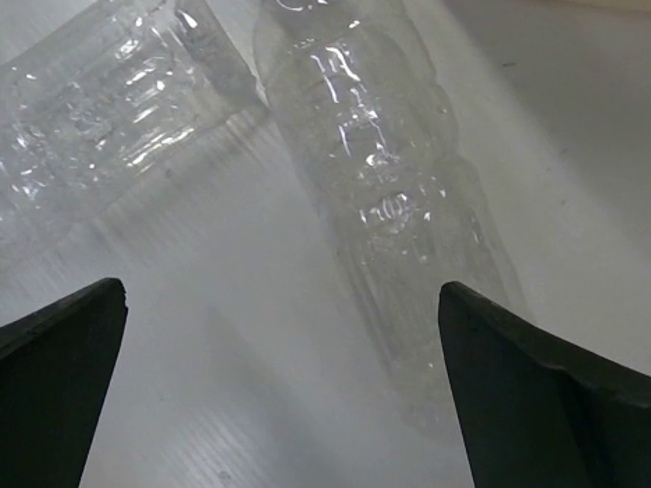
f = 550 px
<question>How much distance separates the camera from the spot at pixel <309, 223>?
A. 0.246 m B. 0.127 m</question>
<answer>A</answer>
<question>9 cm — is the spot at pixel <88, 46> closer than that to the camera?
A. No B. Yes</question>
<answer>A</answer>
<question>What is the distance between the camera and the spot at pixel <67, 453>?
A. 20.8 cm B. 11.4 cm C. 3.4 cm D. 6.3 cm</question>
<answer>B</answer>
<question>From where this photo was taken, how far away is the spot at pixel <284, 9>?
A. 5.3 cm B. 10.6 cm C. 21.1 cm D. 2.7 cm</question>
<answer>C</answer>
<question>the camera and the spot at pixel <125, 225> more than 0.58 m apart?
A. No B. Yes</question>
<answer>A</answer>
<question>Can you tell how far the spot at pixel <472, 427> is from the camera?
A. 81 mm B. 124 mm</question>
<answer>B</answer>
